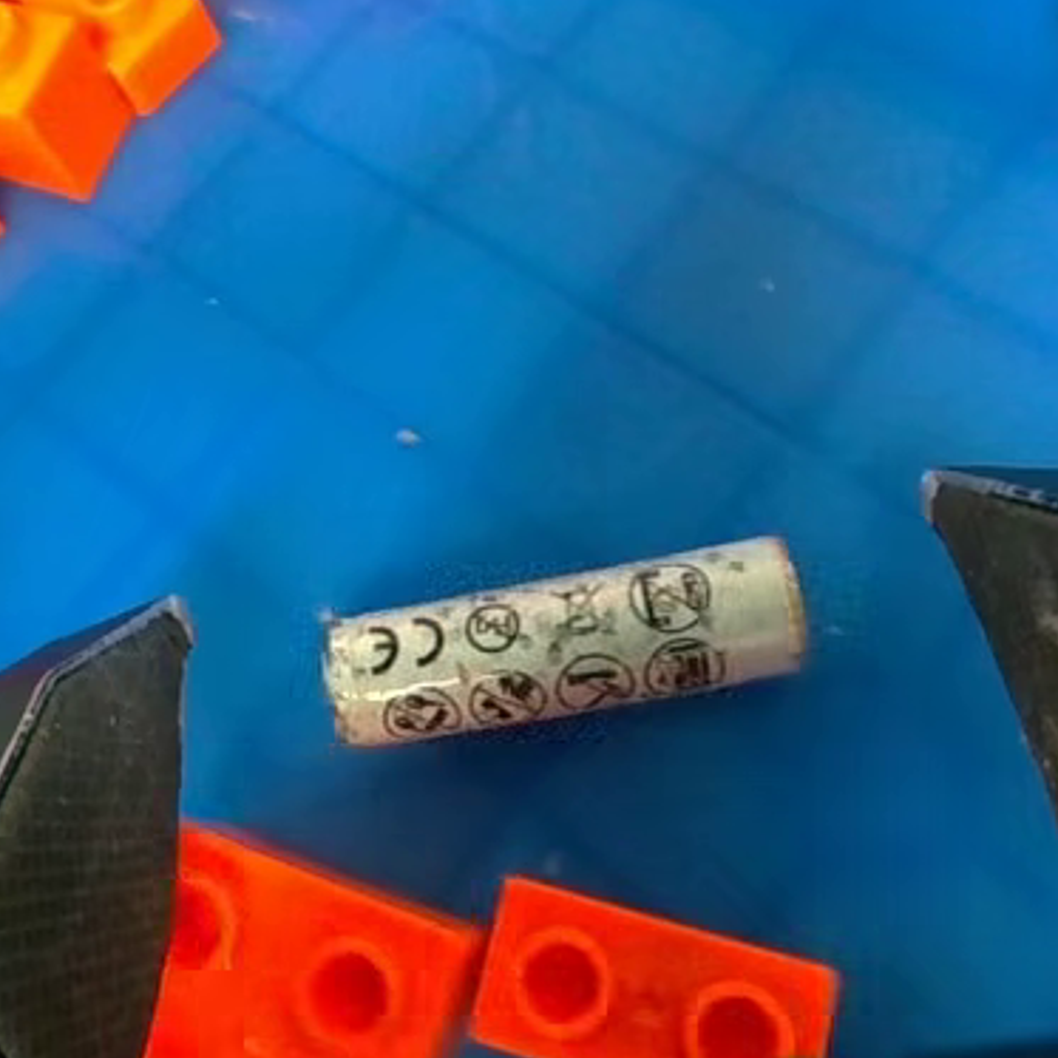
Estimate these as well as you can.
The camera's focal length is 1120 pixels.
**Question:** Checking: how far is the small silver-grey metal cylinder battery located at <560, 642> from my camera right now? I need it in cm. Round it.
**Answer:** Approximately 11 centimeters

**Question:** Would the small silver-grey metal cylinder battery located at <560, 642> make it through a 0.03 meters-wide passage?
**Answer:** Yes

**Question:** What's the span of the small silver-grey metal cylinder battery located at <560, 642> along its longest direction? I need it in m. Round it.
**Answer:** Approximately 0.05 meters

